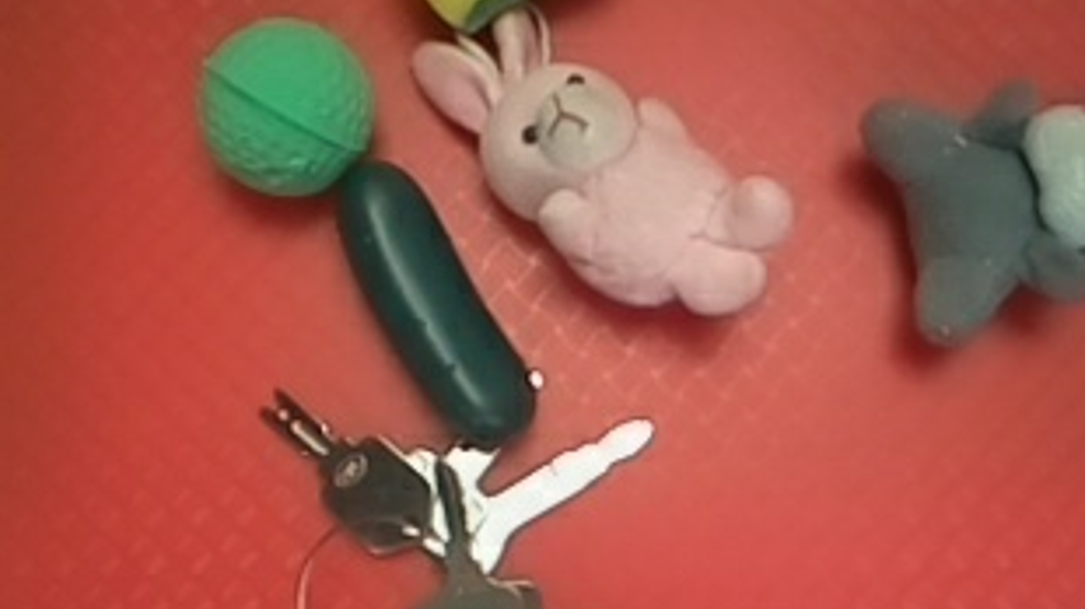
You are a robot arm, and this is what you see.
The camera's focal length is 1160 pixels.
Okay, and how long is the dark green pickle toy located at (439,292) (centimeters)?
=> It's about 7.5 centimeters long.
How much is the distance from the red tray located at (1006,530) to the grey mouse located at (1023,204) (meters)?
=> Estimated: 0.080 meters.
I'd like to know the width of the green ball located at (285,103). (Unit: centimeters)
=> 4.0 centimeters, roughly.
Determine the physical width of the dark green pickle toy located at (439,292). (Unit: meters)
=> Maybe 0.023 meters.
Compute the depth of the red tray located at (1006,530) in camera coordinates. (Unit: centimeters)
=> 28.7 centimeters or so.
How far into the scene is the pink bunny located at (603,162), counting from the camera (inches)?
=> Depth: 10.4 inches.
